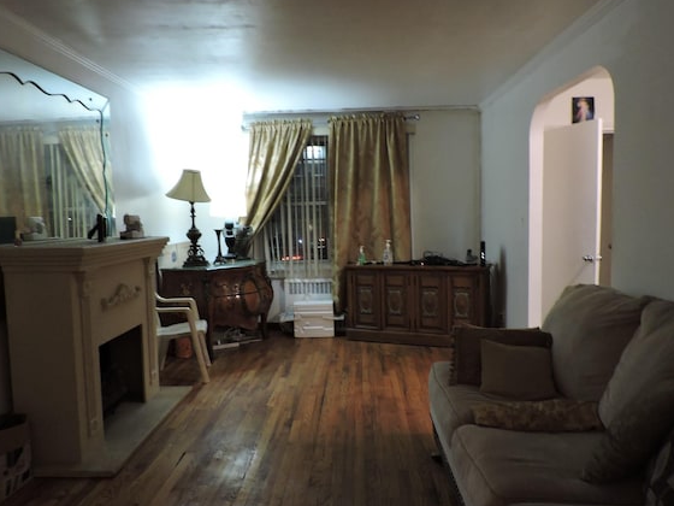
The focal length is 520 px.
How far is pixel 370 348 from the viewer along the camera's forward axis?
5055mm

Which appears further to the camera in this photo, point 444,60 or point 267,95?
point 267,95

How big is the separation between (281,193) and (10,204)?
315 centimetres

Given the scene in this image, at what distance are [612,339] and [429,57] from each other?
7.79ft

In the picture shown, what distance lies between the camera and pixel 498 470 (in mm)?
1682

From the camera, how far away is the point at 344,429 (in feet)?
10.3

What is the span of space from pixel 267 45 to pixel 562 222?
2612 millimetres

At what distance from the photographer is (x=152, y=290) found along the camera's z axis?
368cm

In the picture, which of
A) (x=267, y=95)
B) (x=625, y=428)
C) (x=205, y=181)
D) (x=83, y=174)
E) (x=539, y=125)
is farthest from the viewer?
(x=205, y=181)

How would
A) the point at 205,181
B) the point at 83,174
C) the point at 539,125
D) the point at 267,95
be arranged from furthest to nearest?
the point at 205,181 → the point at 267,95 → the point at 539,125 → the point at 83,174

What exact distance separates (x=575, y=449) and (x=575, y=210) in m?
2.69

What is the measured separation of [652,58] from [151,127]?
389 centimetres

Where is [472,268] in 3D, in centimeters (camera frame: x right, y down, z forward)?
(128, 14, 497)

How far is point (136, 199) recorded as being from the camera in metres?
4.38

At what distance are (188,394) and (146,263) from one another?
39.9 inches

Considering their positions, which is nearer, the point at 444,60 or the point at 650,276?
the point at 650,276

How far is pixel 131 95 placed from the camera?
4.36 meters

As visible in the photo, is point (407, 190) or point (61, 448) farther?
point (407, 190)

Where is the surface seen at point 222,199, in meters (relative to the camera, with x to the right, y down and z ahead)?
(-1.18, -0.55, 5.38)

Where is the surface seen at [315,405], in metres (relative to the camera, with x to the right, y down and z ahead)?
(-0.14, 1.04, 3.54)

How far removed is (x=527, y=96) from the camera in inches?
163

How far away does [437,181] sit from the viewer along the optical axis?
18.8ft

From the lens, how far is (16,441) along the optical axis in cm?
243
